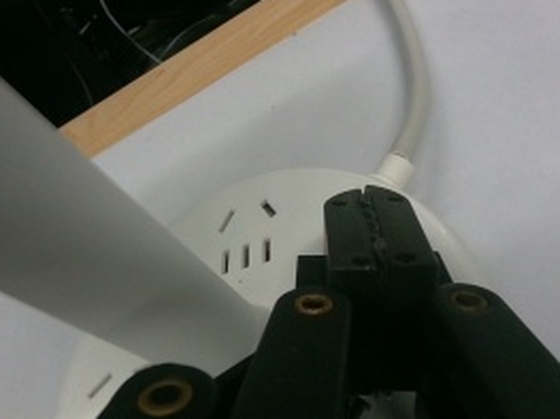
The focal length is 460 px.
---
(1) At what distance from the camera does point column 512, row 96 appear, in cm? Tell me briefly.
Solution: Estimated at 15.7 centimeters.
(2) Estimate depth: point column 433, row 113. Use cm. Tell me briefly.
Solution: 16.9 centimeters or so.
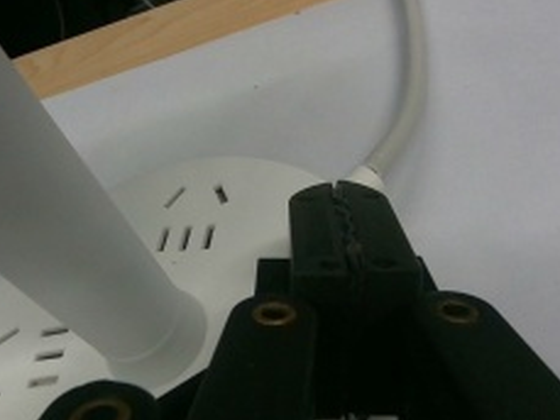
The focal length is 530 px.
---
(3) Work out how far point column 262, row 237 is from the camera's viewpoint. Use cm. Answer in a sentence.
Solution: I'd estimate 13.3 centimeters.
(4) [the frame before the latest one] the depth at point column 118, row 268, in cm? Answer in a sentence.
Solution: It's 7.5 centimeters away.
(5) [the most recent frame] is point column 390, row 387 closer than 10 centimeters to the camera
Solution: Yes
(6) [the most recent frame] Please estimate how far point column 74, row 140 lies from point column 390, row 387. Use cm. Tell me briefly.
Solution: Approximately 19.3 centimeters.
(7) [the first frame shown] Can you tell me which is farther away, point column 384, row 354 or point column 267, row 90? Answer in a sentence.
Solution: The farther one is point column 267, row 90.
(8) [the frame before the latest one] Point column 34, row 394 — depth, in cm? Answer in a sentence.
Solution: The depth is 17.8 centimeters.
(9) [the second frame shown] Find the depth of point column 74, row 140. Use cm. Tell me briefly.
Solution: 23.1 centimeters, roughly.
